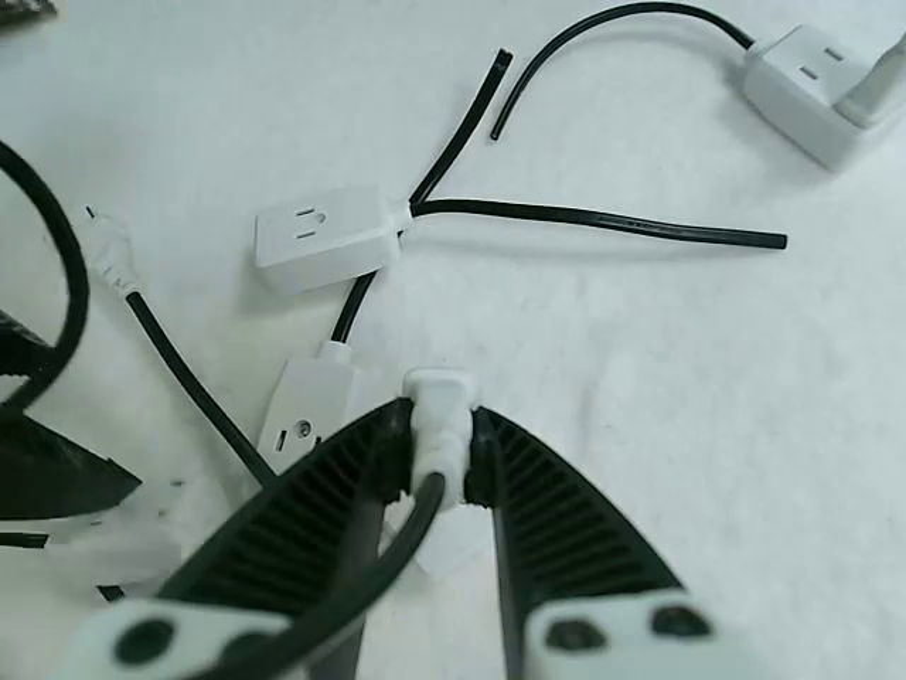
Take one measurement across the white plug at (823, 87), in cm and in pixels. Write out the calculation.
True size ≈ 4.1 cm
Opposite edges: (815, 158), (829, 37)
Apparent size = sqrt((829 - 815)^2 + (158 - 37)^2) = 122 px
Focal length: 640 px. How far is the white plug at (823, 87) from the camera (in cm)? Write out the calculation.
Depth = focal length * true size / apparent size = 640 * 4.1 / 122 = 21.5 cm
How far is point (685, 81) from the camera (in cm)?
25.0
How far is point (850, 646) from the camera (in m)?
0.179
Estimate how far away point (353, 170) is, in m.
0.261
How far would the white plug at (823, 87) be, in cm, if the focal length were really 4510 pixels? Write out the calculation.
Depth = focal length * true size / apparent size = 4510 * 4.1 / 122 = 151.6 cm
